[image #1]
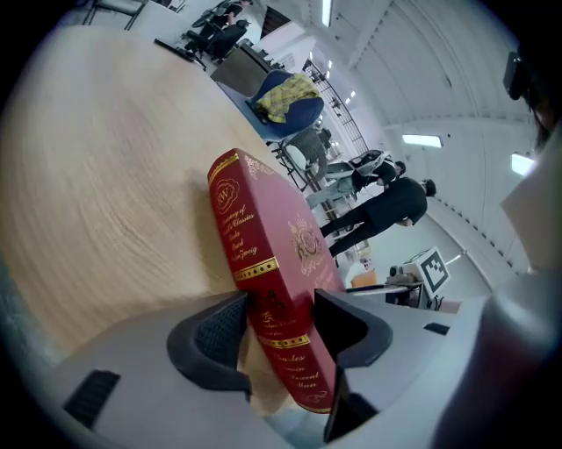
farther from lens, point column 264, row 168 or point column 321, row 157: Point column 321, row 157
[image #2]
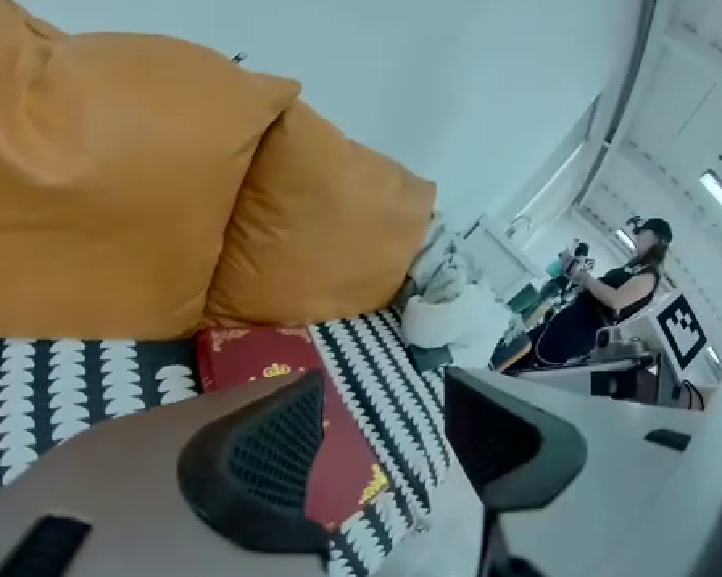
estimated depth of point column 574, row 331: 95.9 cm
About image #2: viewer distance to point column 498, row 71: 45.1 cm
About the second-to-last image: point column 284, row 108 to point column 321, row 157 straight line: 61.1 cm
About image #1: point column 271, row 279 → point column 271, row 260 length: 1.3 cm
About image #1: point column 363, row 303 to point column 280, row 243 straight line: 6.8 cm
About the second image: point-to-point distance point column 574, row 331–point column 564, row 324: 6.3 cm
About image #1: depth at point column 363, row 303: 6.2 cm
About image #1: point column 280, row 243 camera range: 10.1 cm
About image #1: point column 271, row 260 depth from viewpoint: 9.0 cm
